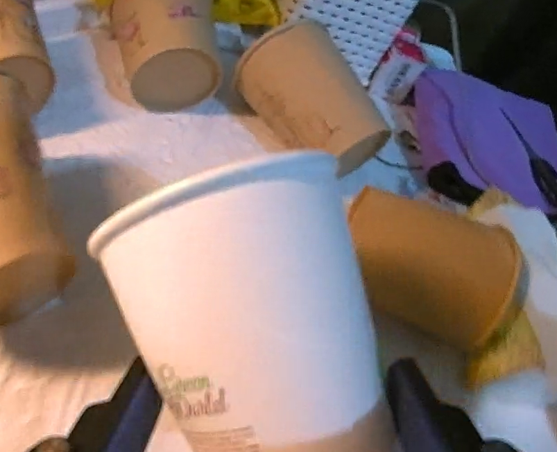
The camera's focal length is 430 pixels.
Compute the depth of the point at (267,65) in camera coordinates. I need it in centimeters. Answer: Somewhere near 23.8 cm.
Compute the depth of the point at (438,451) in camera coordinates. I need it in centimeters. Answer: Somewhere near 7.5 cm.
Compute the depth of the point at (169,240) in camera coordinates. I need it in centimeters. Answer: Somewhere near 8.9 cm.
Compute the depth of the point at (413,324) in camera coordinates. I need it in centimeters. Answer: Somewhere near 20.4 cm.
